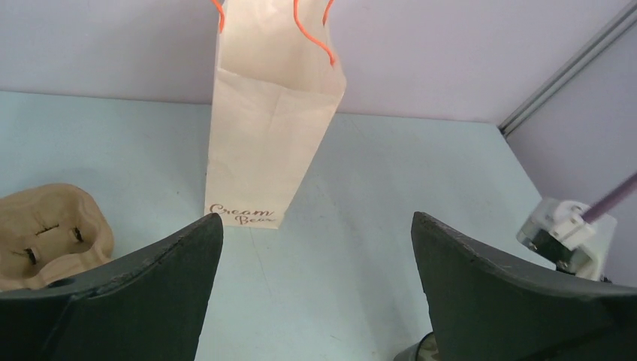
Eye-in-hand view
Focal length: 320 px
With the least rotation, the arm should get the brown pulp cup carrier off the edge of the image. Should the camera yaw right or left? Right
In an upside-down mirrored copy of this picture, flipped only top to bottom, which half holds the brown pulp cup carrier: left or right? Left
